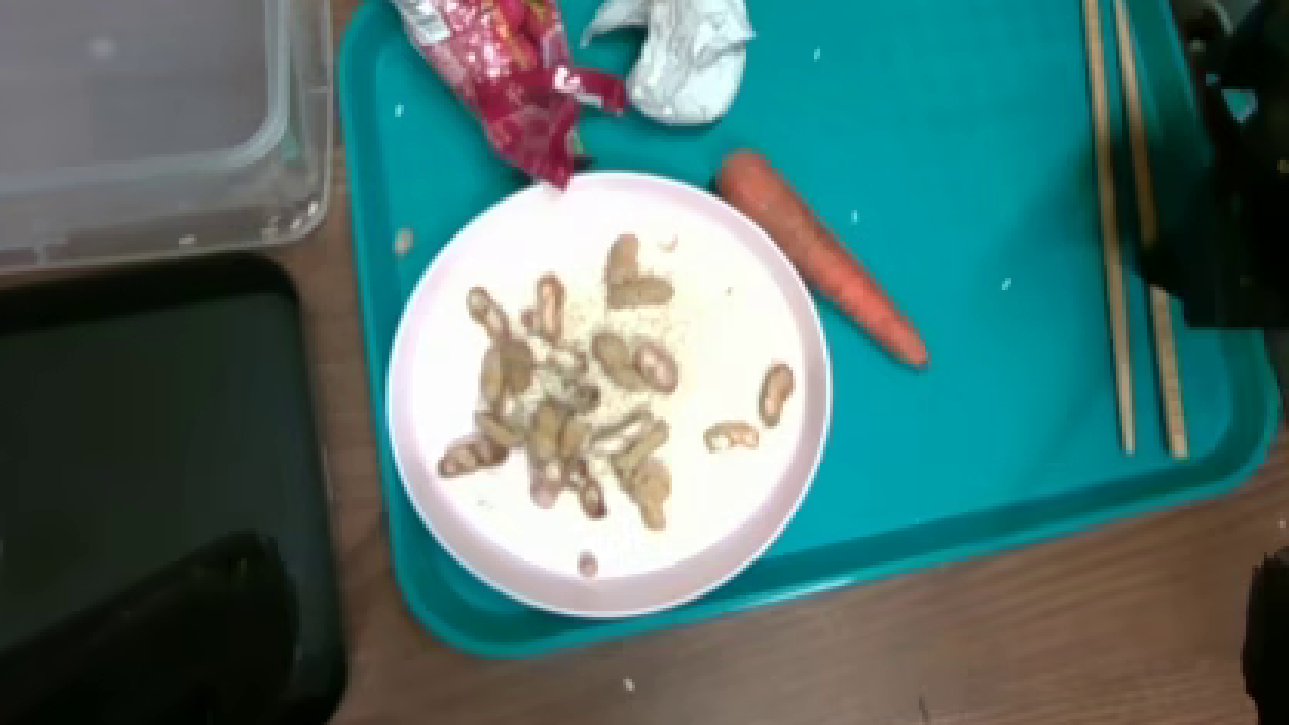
1. Estimate how far from the lens the carrot at (753, 186) is.
449 mm
2. Estimate the plate at (741, 325)'s real width, not how big it looks in the image.
189 mm
3. Report the depth value at the teal tray at (917, 109).
500 mm
